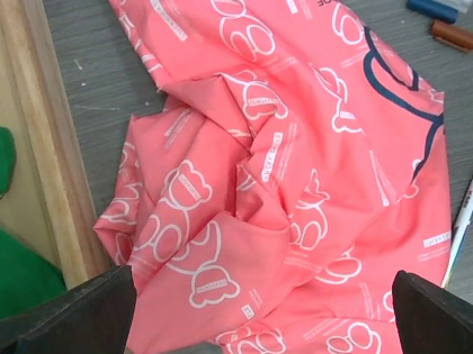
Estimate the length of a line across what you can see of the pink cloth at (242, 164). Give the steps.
True span ≈ 25.2 cm
Opposite edges: (121, 164), (446, 164)
Span in pixels = 446 - 121 = 325 px
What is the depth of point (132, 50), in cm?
36.6
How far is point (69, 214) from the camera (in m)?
0.31
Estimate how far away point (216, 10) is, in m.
0.31
